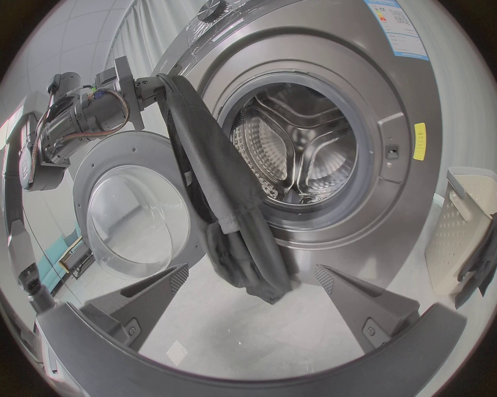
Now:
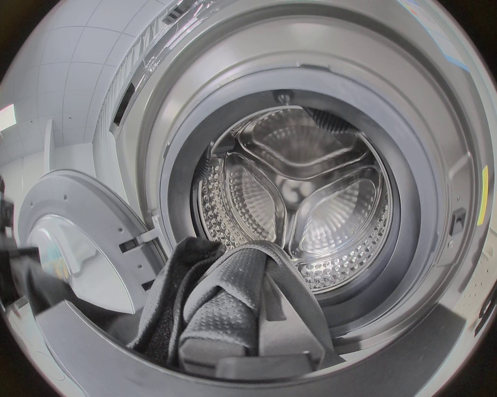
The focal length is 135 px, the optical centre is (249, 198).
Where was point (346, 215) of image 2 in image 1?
[343, 159]
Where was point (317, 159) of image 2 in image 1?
[318, 112]
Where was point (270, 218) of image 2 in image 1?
[282, 160]
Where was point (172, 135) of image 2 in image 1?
[222, 100]
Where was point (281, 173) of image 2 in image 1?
[291, 123]
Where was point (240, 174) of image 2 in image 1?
[258, 124]
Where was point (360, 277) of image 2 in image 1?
[341, 192]
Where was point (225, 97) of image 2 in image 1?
[257, 83]
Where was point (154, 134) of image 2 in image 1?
[204, 99]
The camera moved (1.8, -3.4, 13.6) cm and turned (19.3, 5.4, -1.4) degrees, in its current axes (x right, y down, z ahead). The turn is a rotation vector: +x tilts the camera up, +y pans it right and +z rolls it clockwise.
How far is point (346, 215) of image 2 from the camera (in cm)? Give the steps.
Same point in image 1: (343, 159)
Lens distortion: too large to triangulate
Depth by eye ≈ 34.3 cm
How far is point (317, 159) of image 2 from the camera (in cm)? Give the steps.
Same point in image 1: (318, 112)
Lens distortion: too large to triangulate
Depth by eye ≈ 33.6 cm
